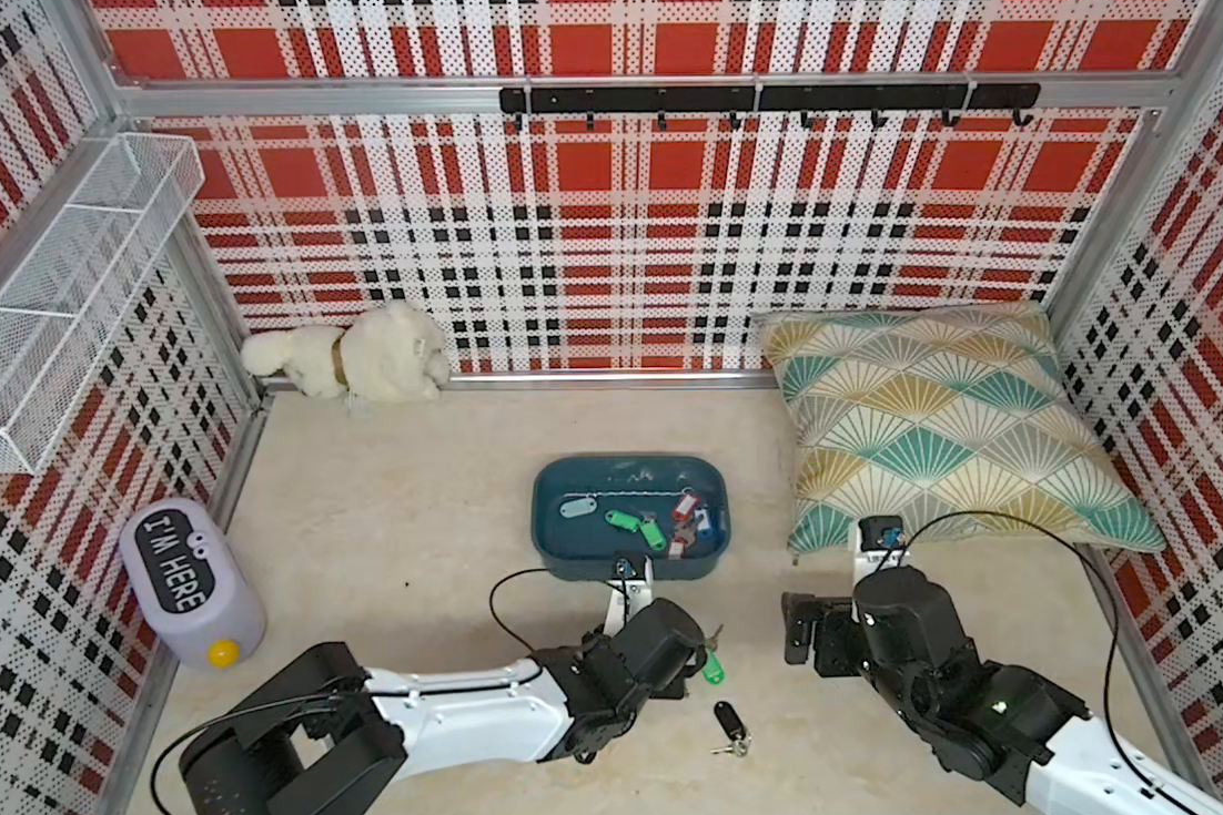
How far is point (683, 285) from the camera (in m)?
1.177
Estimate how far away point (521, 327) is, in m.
1.235
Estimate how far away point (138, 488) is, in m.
0.983
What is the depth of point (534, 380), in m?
1.327
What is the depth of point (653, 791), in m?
0.855
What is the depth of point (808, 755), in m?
0.871
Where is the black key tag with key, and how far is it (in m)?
(729, 721), 0.902 m
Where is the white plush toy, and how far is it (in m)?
(390, 355), 1.129 m
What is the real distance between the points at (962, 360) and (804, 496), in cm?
27.1
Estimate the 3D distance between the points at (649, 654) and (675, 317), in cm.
68.0
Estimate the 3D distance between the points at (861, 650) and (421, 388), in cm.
72.5
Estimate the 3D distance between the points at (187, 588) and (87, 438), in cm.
19.8
